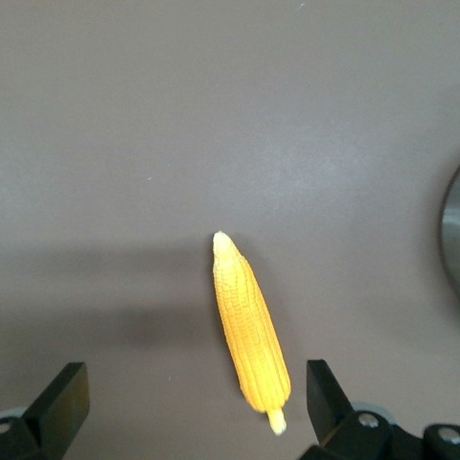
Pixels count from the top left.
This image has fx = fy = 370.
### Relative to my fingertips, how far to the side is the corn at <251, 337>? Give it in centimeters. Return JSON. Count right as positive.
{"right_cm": 3.8}

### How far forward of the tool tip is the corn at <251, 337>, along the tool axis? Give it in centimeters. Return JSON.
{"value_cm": 16.6}

